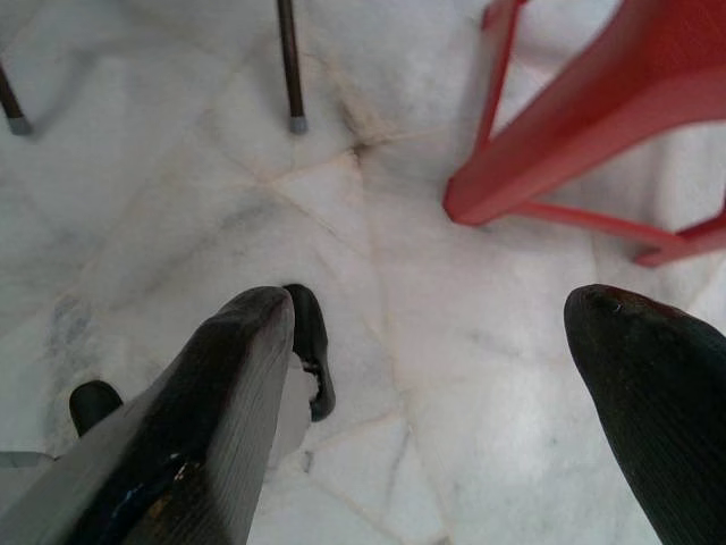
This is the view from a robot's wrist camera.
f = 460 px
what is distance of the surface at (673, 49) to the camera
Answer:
10.6 inches
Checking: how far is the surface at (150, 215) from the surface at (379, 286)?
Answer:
14.2 inches
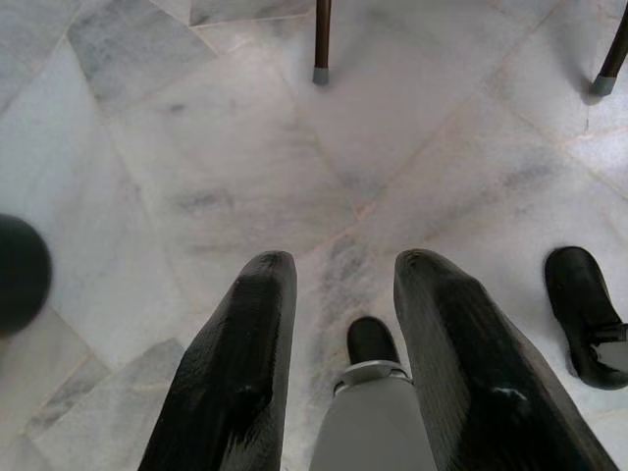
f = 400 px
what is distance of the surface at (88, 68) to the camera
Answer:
29.5 inches
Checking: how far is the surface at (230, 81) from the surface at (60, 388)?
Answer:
24.8 inches
